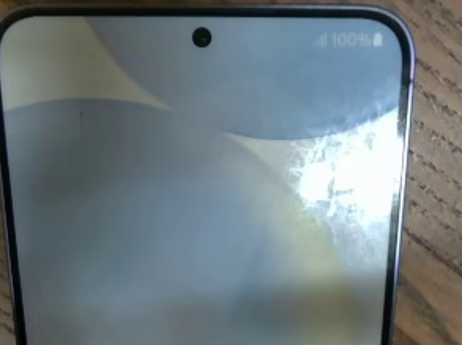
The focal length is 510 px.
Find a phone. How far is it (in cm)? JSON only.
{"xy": [205, 122], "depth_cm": 9.1}
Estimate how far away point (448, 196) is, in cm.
10.8
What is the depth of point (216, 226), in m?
0.095
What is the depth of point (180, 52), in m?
0.089
